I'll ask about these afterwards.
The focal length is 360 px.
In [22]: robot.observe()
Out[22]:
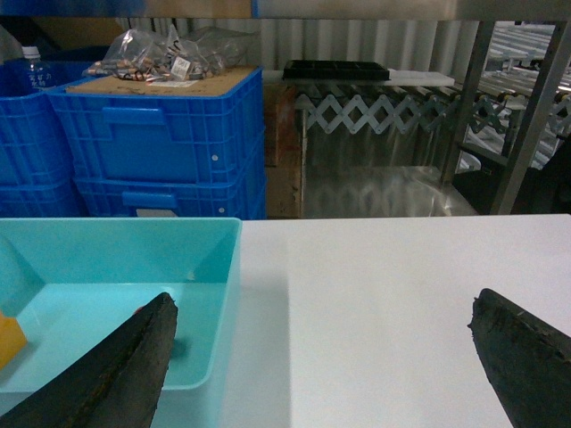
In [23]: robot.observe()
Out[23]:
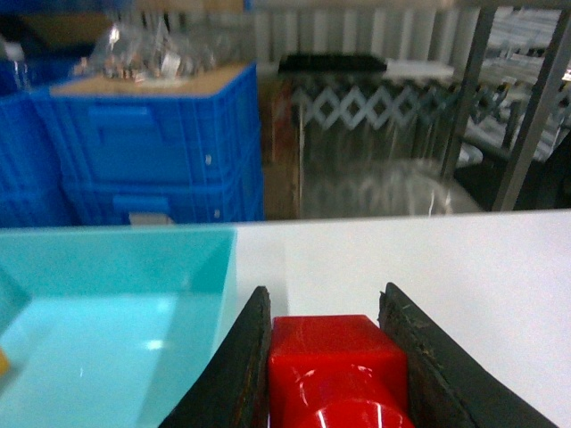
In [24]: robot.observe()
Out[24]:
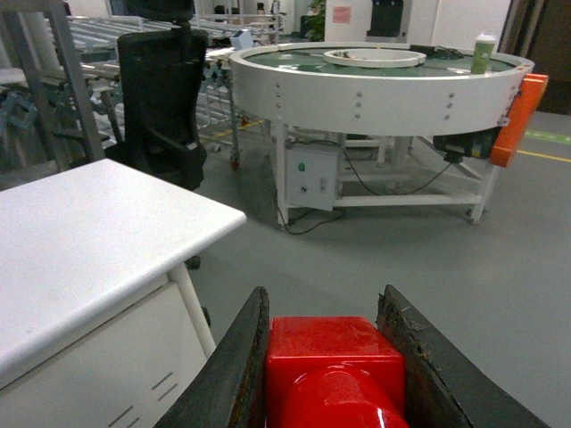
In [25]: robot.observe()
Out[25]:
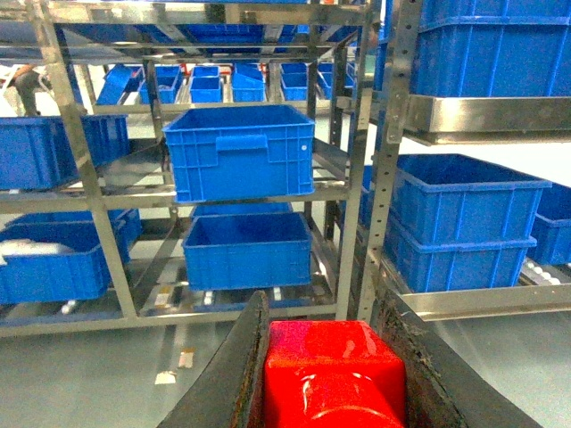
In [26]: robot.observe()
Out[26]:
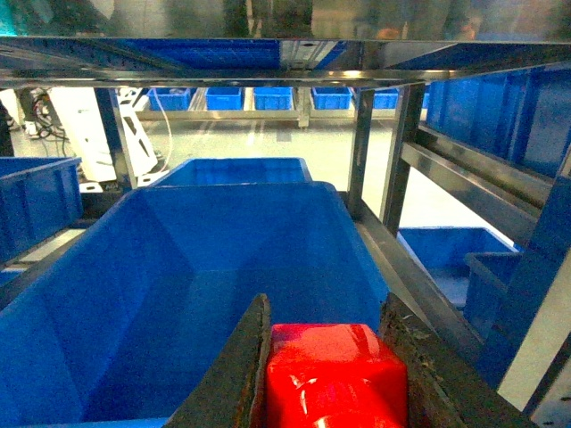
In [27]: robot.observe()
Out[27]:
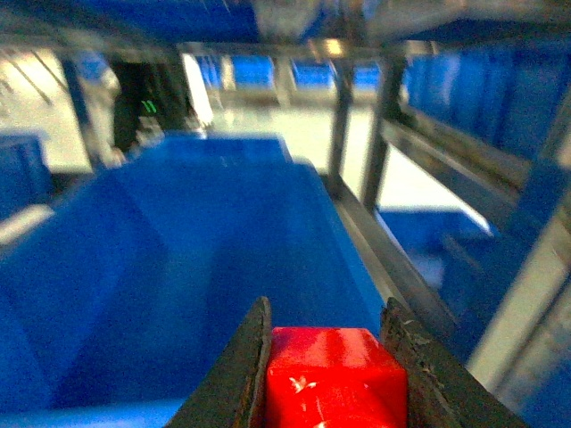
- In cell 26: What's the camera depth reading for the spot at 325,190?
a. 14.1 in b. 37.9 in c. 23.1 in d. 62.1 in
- c
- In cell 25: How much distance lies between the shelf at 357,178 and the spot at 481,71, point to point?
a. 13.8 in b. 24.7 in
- a
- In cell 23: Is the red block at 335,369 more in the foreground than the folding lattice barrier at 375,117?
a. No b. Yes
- b
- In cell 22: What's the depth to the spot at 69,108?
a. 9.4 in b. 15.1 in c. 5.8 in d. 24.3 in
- d
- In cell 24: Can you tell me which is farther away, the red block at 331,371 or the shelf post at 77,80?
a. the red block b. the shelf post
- b
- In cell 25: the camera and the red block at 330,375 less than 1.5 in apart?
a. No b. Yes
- a
